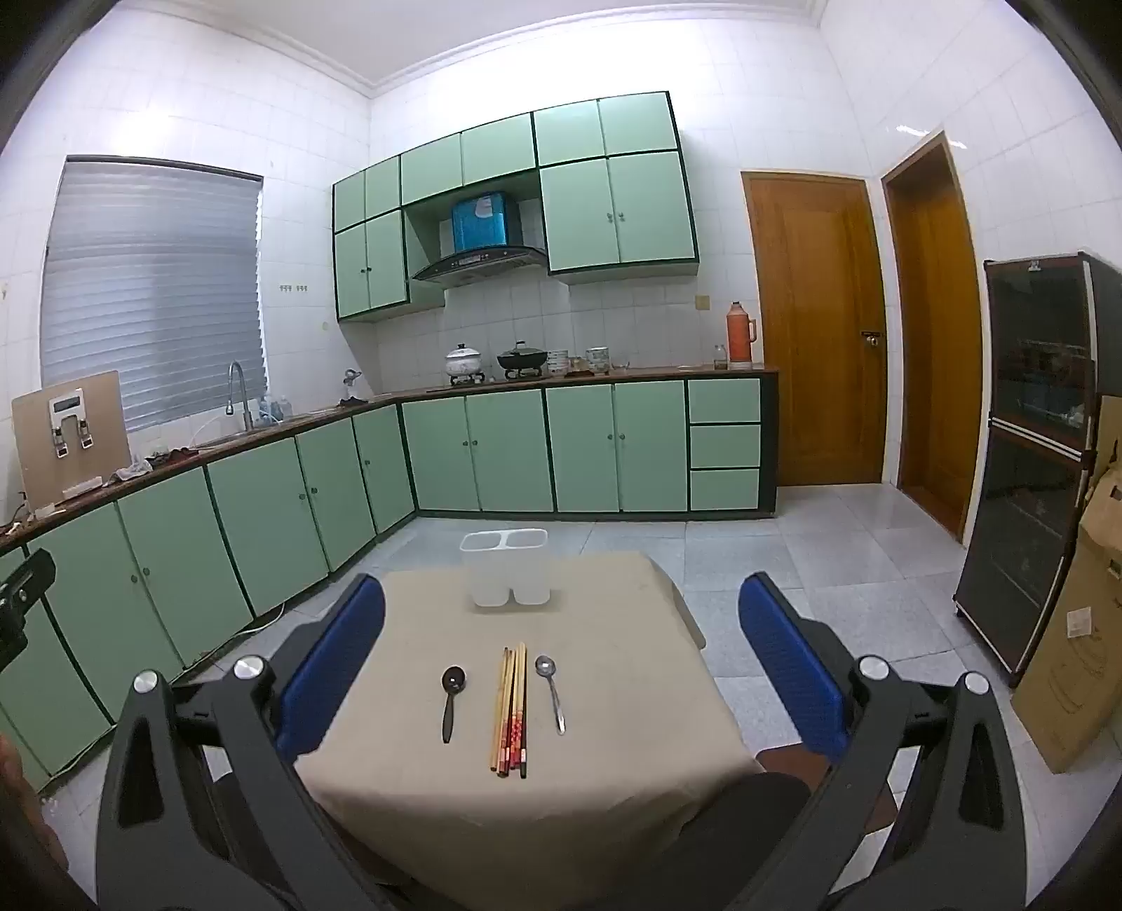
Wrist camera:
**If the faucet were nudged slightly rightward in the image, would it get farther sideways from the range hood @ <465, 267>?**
no

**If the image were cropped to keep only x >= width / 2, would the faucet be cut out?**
yes

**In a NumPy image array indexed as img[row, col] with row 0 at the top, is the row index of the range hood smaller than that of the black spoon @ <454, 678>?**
yes

